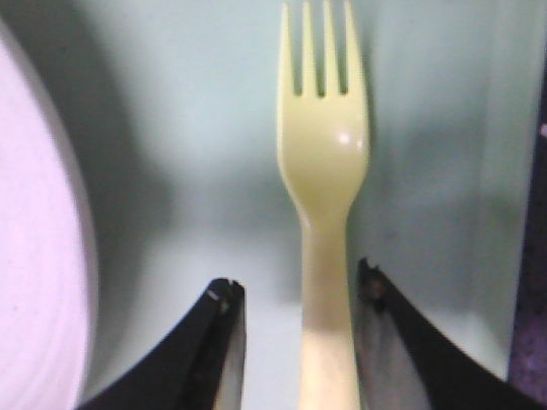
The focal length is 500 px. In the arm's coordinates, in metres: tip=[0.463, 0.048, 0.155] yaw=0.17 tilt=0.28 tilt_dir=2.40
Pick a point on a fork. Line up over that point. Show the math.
Fork: pixel (324, 147)
Going straight down, the gripper lands at: (312, 284)
Error right in the picture ≈ 0.003 m
Error up in the picture ≈ 0.037 m
Picture right, in the arm's axes = (cos(yaw), sin(yaw)) = (cos(0.17), sin(0.17)) = (0.986, 0.169)
Picture up, in the arm's axes = (-sin(yaw), cos(yaw)) = (-0.169, 0.986)
Move = error right × picture right + error up × picture up = 0.003 × (0.986, 0.169) + 0.037 × (-0.169, 0.986) = (-0.003, 0.037) m
Goal = tip + move = (0.463, 0.048) + (-0.003, 0.037) = (0.460, 0.085) m
Length of the move = √((-0.003)² + 0.037²) = 0.037 m
Lined up before the move (within 0.02 m)? 0.037 ≥ 0.02, so no
